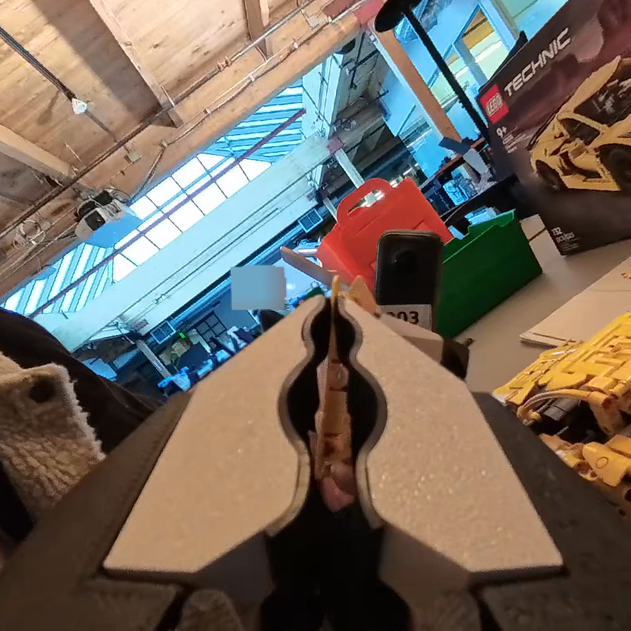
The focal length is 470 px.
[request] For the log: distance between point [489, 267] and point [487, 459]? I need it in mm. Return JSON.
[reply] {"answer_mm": 656}
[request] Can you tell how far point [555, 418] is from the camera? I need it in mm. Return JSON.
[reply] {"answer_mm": 264}
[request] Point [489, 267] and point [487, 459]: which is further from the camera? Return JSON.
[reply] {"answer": "point [489, 267]"}
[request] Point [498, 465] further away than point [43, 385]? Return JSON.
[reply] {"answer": false}
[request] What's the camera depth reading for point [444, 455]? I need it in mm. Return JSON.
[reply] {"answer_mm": 78}
